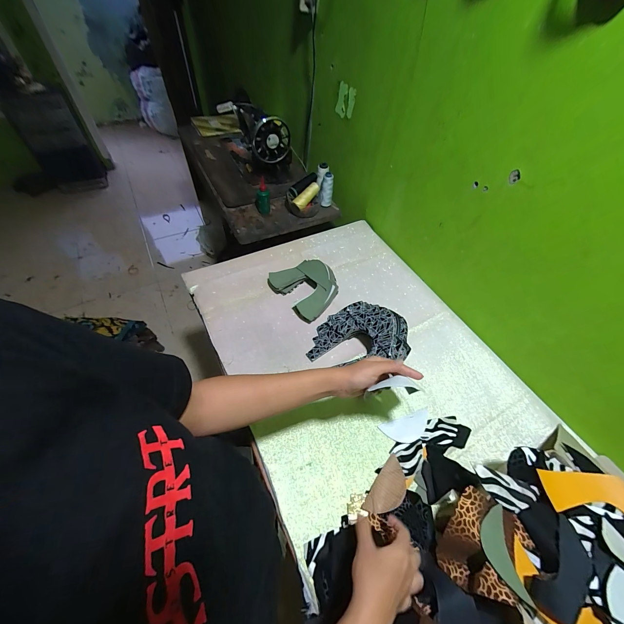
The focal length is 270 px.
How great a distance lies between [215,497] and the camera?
0.235 meters

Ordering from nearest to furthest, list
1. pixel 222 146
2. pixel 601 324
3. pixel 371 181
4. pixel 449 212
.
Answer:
pixel 601 324
pixel 449 212
pixel 371 181
pixel 222 146

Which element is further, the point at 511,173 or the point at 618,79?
the point at 511,173

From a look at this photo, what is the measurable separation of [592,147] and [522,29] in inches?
8.35

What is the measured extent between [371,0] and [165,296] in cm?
152.3

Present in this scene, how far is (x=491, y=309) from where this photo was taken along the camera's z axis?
2.120ft

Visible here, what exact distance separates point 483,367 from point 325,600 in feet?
1.780

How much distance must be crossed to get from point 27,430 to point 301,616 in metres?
0.465

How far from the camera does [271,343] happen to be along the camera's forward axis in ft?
2.146

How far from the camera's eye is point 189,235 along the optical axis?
188.6 cm

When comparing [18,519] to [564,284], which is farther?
[564,284]

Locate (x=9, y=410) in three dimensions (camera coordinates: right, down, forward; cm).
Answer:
(-15.7, 5.1, 14.2)

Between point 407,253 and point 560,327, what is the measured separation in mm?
420

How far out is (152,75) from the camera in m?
2.023

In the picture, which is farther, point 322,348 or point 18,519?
point 322,348

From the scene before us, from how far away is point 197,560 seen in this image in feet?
0.603

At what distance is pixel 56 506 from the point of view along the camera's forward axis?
5.55 inches

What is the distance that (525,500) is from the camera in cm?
40.1

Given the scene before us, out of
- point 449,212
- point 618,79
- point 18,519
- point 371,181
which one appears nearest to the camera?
point 18,519

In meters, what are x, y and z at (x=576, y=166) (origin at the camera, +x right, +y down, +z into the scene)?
(0.409, -0.225, 0.422)

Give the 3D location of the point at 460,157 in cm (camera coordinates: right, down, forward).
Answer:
(31.5, -32.7, 57.9)

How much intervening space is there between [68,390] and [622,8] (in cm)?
68.7

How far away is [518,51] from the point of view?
1.430ft
